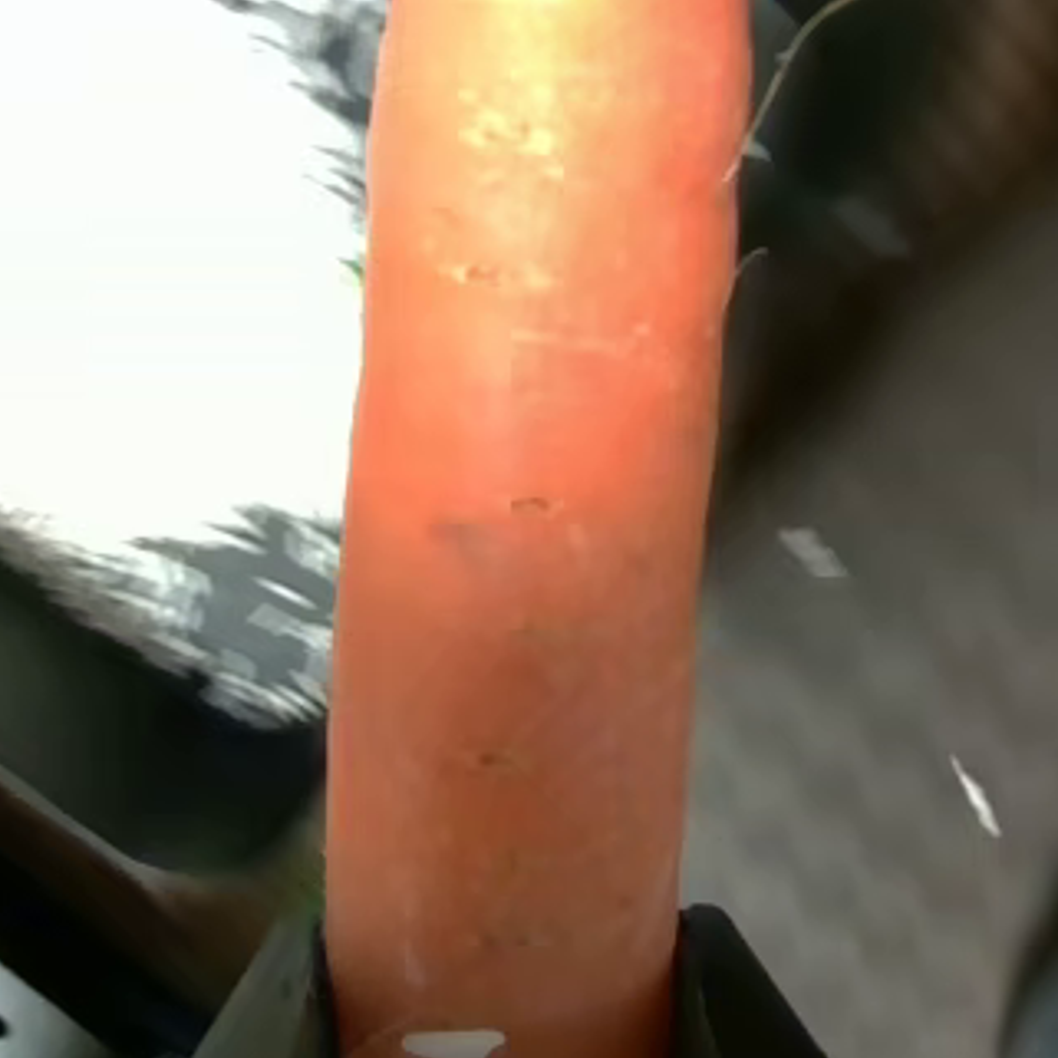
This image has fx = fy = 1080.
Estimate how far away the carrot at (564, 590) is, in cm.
7.7
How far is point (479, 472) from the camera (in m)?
0.070
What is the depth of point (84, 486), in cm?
20.7
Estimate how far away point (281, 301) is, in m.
0.191
